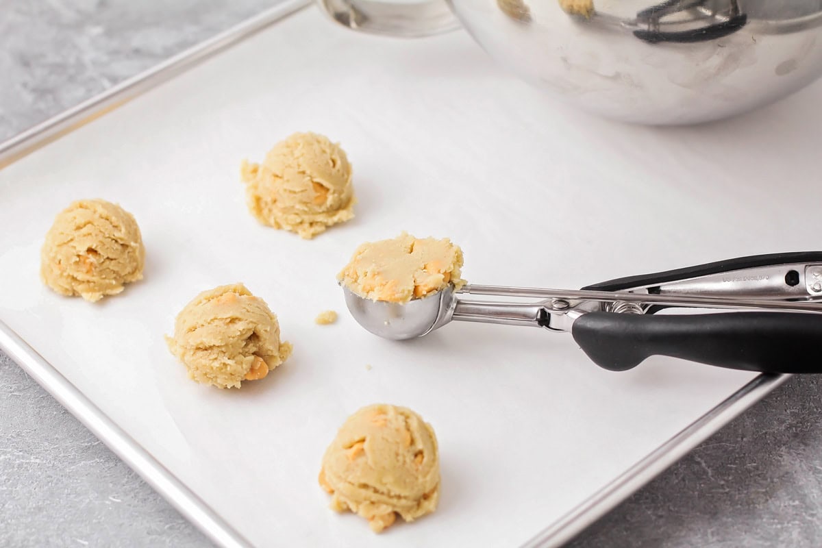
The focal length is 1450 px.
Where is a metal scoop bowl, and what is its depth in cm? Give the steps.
Location: (402, 314)
Edge pixels: (351, 314), (453, 313)
Size in pixels = √((453 - 351)² + (314 - 313)²) = 102 px
Actual size ≈ 3.8 cm
Distance from the camera = focal length × actual size / size in pixels = 1450 × 3.8 / 102 = 54.0 cm
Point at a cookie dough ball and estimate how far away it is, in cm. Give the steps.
Location: (403, 268)
Edge pixels: (337, 277), (462, 260)
Size in pixels = √((462 - 337)² + (277 - 260)²) = 126 px
Actual size ≈ 4.8 cm
Distance from the camera = focal length × actual size / size in pixels = 1450 × 4.8 / 126 = 55.2 cm
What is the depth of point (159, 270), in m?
0.598
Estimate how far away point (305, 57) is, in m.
0.716
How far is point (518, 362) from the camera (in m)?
0.548
